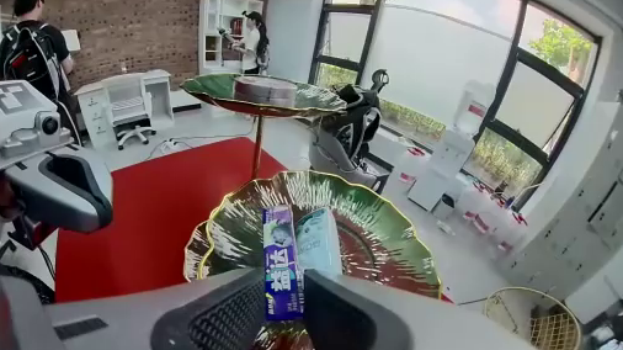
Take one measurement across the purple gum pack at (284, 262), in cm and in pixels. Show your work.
Physical span ~ 1.9 cm
Endpoints: (264, 264), (296, 262)
Span in the image = sqrt((296 - 264)**2 + (264 - 262)**2) = 32 px
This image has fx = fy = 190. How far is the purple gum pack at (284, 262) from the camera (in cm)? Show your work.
Distance = focal length * physical span / span in the image = 190 * 1.9 / 32 = 11.3 cm
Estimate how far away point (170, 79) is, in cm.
249.8
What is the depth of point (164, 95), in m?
2.162
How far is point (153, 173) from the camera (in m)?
0.451
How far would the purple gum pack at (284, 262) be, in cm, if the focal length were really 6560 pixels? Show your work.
Distance = focal length * physical span / span in the image = 6560 * 1.9 / 32 = 389.5 cm
